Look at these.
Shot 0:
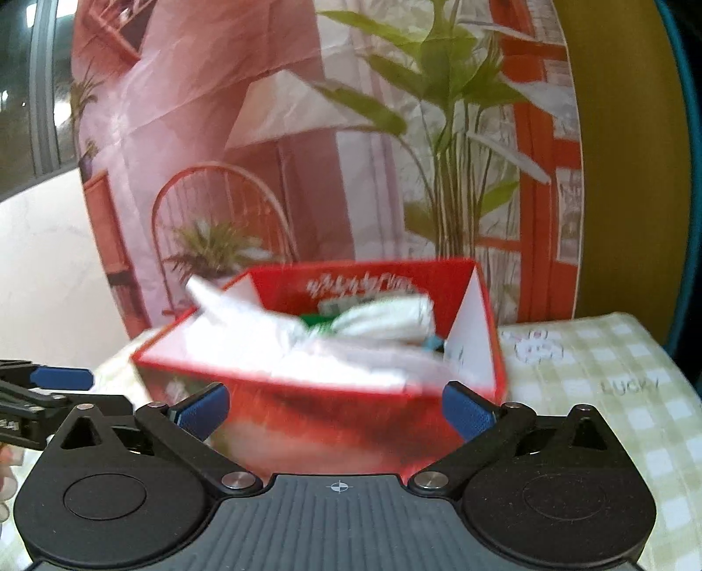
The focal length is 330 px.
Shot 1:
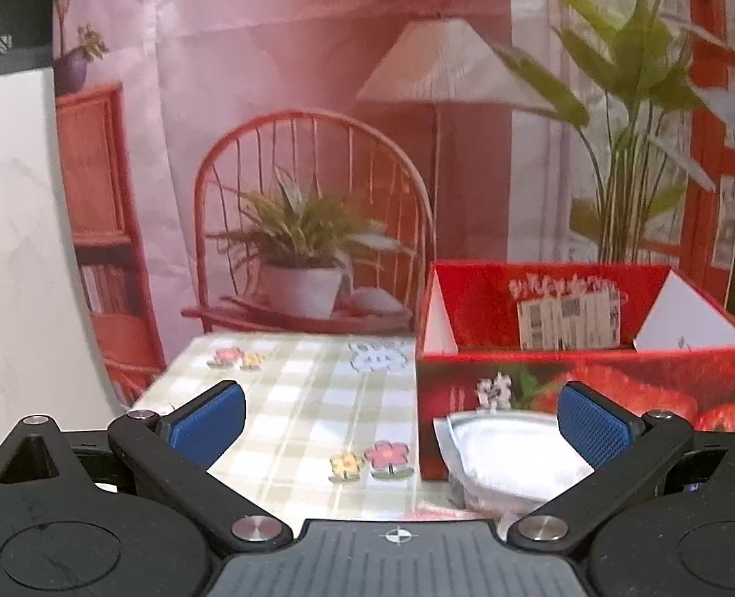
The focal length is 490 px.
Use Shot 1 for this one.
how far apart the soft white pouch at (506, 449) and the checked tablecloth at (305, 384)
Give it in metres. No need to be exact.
0.30
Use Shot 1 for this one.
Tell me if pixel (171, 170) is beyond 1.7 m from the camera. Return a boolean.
false
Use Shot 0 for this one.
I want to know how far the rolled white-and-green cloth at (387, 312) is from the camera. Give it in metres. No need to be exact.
0.31
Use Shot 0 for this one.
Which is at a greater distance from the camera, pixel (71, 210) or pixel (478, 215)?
pixel (71, 210)
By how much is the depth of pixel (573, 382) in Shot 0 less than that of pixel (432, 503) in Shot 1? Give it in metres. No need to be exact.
0.08
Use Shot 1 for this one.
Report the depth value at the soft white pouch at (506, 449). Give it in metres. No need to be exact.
0.31
